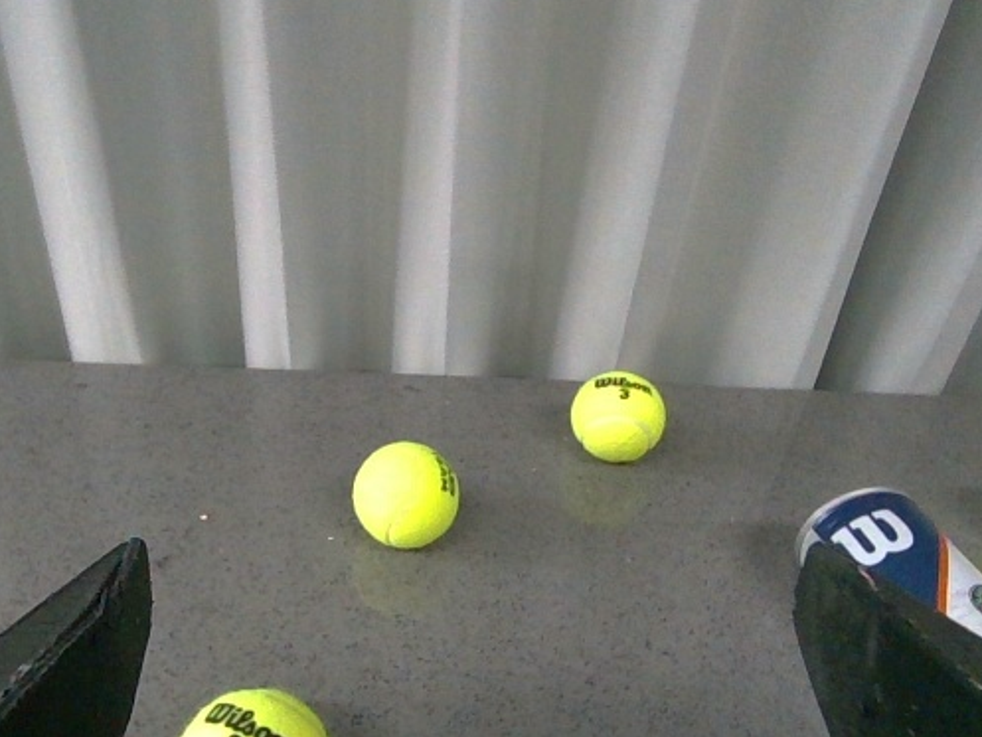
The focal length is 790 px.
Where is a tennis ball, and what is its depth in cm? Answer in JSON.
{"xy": [406, 494], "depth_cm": 47.4}
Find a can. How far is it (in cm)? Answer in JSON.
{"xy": [876, 524], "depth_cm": 39.9}
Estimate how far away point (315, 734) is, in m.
0.33
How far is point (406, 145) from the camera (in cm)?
60.5
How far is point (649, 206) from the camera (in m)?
0.62
